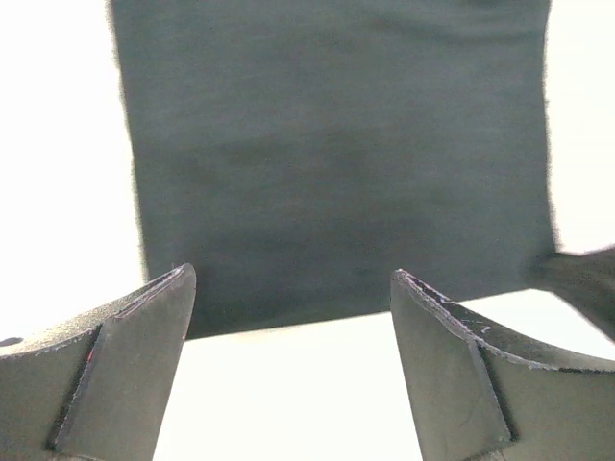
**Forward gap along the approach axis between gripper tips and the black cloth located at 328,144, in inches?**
3.7 in

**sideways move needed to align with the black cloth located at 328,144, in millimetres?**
17 mm to the right

